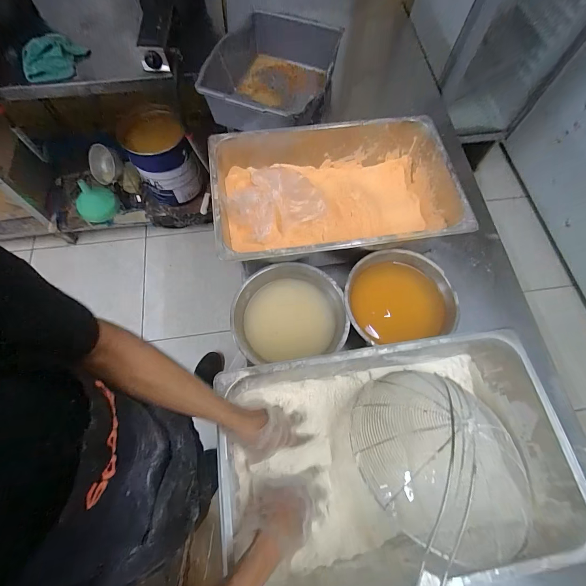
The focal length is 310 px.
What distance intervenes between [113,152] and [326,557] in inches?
76.80

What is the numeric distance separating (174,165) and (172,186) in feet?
0.454

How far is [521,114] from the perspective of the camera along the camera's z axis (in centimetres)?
167.4

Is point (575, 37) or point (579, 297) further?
point (579, 297)

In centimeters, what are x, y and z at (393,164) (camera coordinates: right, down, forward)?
(27.3, -35.2, 84.7)

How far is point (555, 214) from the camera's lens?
74.57 inches

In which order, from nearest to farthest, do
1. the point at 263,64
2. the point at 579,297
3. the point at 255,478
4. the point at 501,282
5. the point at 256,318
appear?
the point at 255,478 → the point at 256,318 → the point at 501,282 → the point at 263,64 → the point at 579,297

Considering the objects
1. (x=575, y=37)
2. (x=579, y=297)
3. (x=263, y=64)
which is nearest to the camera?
(x=263, y=64)

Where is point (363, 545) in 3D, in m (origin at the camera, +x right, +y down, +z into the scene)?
(0.118, 0.419, 0.515)

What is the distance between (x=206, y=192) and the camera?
1602 mm

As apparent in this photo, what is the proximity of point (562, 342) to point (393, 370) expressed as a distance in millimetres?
1876

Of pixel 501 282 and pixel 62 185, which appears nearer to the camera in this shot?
pixel 501 282

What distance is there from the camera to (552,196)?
1.888 metres

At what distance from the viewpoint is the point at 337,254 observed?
0.726 meters

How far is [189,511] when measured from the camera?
1.743ft

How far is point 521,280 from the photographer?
2.058 metres

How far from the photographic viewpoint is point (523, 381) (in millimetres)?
540

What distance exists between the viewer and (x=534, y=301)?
193.9cm

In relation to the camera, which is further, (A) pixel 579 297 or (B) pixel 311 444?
(A) pixel 579 297

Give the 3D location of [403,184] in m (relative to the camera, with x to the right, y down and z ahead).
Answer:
(0.304, -0.298, 0.850)

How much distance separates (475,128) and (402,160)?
4.320 ft

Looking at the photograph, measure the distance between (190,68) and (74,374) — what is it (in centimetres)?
110.6

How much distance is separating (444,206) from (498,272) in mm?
233
